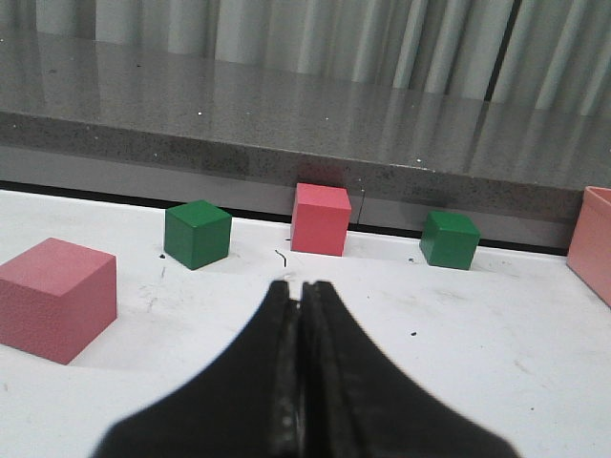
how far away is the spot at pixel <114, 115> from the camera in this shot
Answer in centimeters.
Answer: 57 cm
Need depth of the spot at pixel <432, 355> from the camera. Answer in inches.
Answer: 16 in
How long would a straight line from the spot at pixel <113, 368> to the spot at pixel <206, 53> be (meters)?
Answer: 0.93 m
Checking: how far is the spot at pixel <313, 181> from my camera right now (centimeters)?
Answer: 57 cm
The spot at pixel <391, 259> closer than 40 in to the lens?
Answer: yep
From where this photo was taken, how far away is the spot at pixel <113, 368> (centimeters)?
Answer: 33 cm
